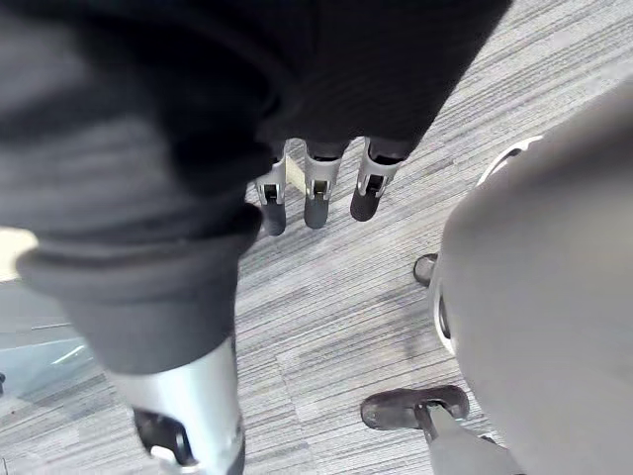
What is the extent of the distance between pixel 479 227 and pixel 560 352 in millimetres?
57

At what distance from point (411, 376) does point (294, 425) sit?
0.869 feet

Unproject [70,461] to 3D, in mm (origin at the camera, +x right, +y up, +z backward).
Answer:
(-642, -573, -784)

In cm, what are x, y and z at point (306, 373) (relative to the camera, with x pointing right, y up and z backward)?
(-0.5, -25.7, -61.4)

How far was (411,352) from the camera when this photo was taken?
0.56 metres

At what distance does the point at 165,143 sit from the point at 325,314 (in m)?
0.59

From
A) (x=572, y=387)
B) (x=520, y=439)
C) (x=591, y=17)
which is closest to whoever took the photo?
(x=572, y=387)

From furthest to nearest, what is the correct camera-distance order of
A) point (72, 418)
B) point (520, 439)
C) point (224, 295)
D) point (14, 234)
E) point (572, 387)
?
1. point (72, 418)
2. point (14, 234)
3. point (520, 439)
4. point (572, 387)
5. point (224, 295)

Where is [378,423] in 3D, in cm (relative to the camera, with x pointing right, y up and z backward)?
(12.9, -32.0, -54.6)

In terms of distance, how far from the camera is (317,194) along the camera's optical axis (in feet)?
0.60

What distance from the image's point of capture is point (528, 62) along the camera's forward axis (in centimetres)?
52.2

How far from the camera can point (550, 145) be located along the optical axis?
4.62 inches

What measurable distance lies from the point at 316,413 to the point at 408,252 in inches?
14.69

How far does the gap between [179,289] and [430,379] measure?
60.0 cm

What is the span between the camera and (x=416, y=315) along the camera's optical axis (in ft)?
1.83

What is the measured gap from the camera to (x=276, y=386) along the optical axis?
2.074ft

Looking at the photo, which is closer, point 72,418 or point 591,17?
point 591,17

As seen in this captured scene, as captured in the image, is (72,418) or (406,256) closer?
(406,256)

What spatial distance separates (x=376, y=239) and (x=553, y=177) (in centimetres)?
47.5

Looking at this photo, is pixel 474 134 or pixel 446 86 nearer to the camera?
pixel 446 86

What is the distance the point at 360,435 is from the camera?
0.58 meters

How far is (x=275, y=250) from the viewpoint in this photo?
641mm

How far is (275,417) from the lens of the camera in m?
0.63
